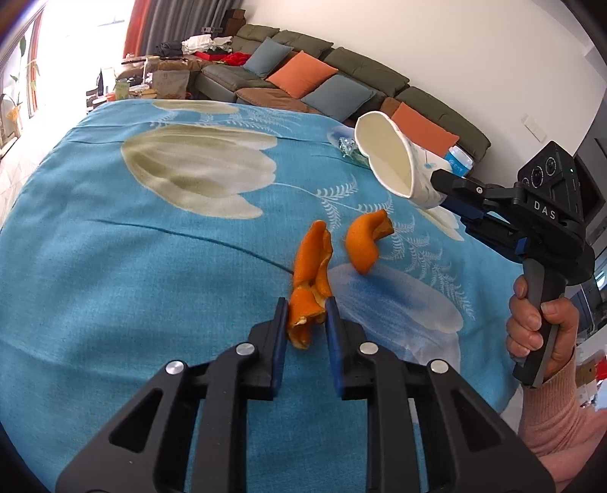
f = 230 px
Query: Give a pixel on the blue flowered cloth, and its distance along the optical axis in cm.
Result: (114, 266), 10 centimetres
